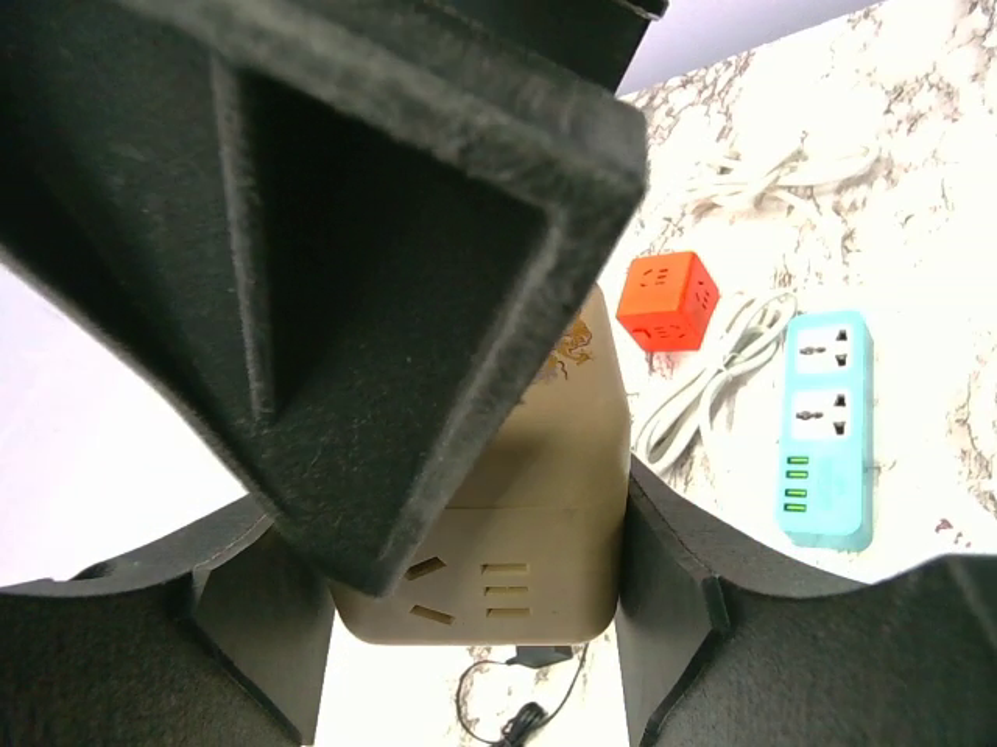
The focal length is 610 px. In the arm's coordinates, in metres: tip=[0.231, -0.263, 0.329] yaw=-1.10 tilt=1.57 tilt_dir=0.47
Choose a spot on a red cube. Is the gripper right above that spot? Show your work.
Red cube: pixel (670, 304)
Spot straight below the gripper: (821, 697)
Gap right in the picture ≈ -0.009 m
Gap up in the picture ≈ 0.269 m
Picture right, in the arm's axes = (cos(yaw), sin(yaw)) = (cos(-1.10), sin(-1.10)) = (0.454, -0.891)
Picture up, in the arm's axes = (-sin(yaw), cos(yaw)) = (0.891, 0.454)
Move = gap right × picture right + gap up × picture up = -0.009 × (0.454, -0.891) + 0.269 × (0.891, 0.454) = (0.236, 0.130) m
Target = tip + move = (0.231, -0.263) + (0.236, 0.130) = (0.467, -0.133) m
Length of the move = √(0.236² + 0.130²) = 0.269 m
Lined up (within 0.02 m)? 0.269 ≥ 0.02, so no
